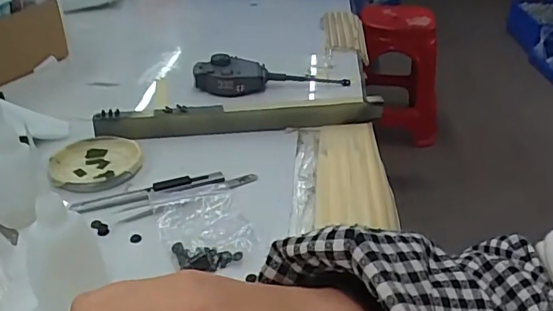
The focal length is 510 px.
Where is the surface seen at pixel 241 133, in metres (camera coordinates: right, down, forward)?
(-0.036, -0.022, 0.522)

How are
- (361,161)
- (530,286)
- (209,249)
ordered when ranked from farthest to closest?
(361,161) > (209,249) > (530,286)

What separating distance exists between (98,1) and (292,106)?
581 millimetres

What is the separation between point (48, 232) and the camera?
29.5 centimetres

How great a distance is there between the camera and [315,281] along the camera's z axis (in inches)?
9.68

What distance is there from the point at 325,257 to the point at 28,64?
584 millimetres

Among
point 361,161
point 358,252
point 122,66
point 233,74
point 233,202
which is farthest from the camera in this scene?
point 122,66

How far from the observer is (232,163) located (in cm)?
46.8

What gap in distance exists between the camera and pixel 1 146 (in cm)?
36.7

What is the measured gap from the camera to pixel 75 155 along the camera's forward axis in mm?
480

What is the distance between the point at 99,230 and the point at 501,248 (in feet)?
0.95

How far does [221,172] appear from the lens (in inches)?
17.83

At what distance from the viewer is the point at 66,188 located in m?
0.43

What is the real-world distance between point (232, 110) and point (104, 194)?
15.5 centimetres

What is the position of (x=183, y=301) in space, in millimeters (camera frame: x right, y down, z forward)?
(-33, 52, 181)

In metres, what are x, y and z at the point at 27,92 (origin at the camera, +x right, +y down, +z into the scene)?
(-0.327, -0.083, 0.668)

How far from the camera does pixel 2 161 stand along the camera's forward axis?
36.8 cm

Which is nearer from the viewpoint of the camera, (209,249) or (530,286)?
(530,286)

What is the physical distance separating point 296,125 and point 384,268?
1.121 ft

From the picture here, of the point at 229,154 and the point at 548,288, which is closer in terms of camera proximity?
the point at 548,288

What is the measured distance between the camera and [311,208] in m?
0.42

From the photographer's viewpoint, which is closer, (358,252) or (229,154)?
(358,252)

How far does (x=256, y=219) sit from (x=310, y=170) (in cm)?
9.4
